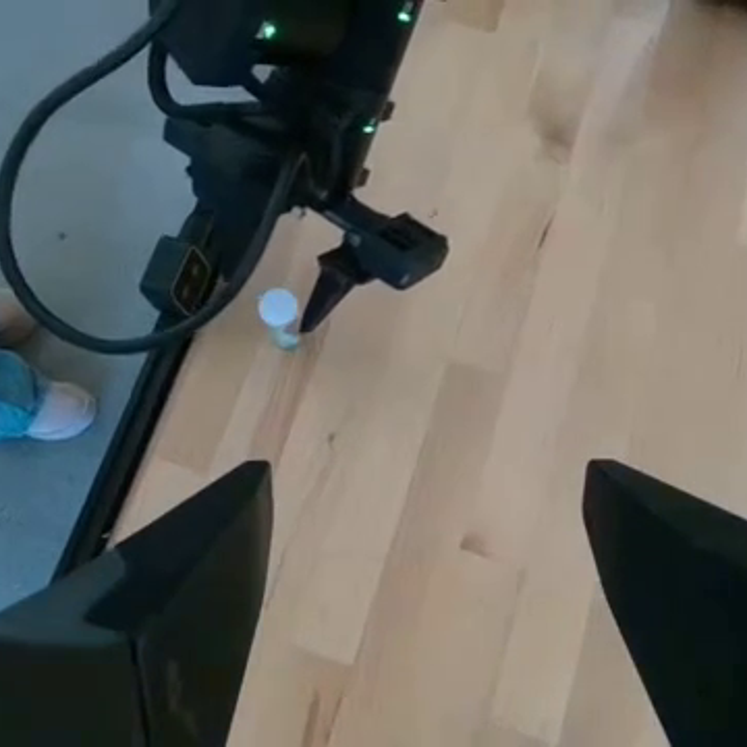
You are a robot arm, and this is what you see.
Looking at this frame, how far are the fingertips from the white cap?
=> 14.1 inches
